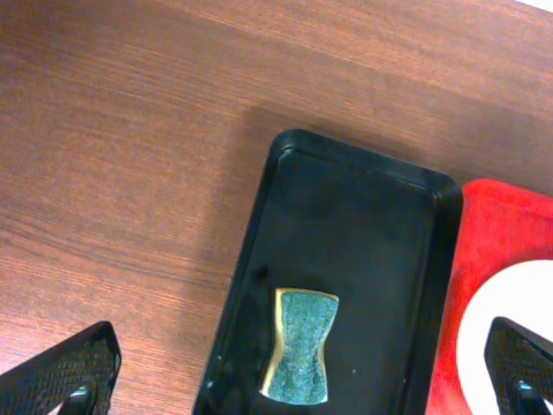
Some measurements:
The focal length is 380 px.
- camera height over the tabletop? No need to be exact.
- 36 centimetres.
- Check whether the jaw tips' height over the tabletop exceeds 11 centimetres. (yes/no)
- Yes.
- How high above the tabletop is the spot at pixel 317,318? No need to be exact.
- 3 centimetres.
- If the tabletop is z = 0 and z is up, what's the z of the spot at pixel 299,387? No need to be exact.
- 3 centimetres.
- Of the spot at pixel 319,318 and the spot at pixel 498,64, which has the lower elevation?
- The spot at pixel 498,64.
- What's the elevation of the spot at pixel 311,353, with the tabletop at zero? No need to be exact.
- 3 centimetres.
